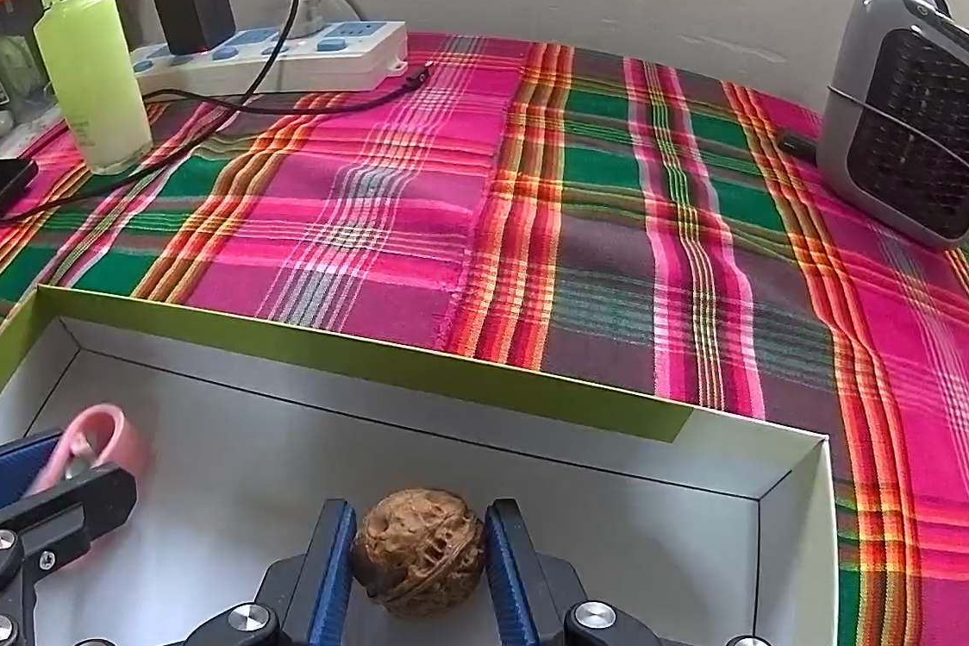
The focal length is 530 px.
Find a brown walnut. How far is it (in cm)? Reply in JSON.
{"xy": [419, 551], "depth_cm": 10.3}
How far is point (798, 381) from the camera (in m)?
0.148
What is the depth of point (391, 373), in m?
0.128
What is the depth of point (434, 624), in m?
0.117
